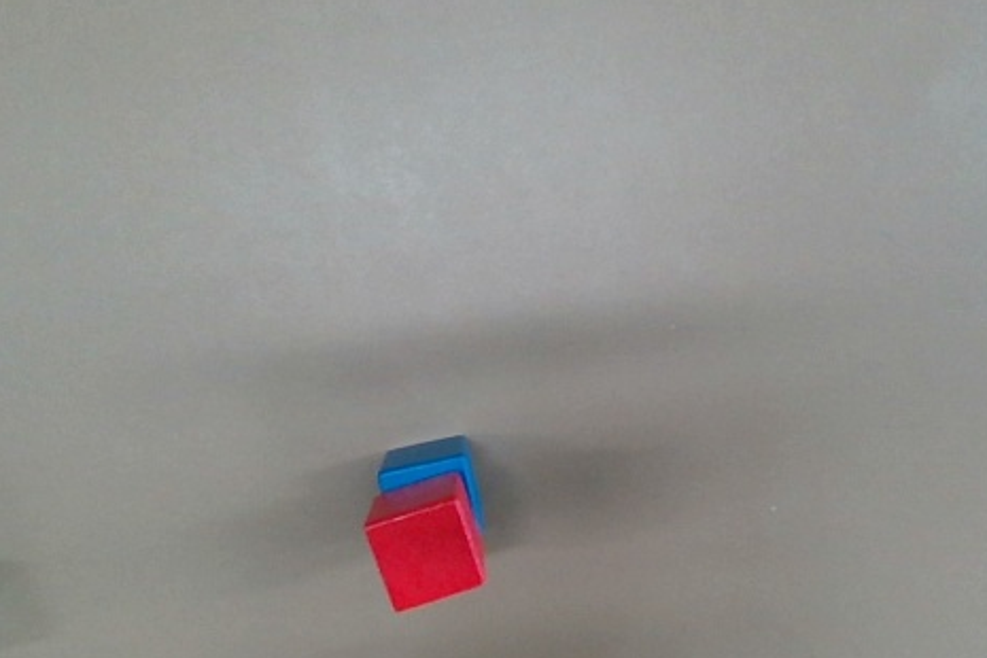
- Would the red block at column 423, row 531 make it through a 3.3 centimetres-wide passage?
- no
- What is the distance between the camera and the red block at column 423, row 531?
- 40.4 centimetres
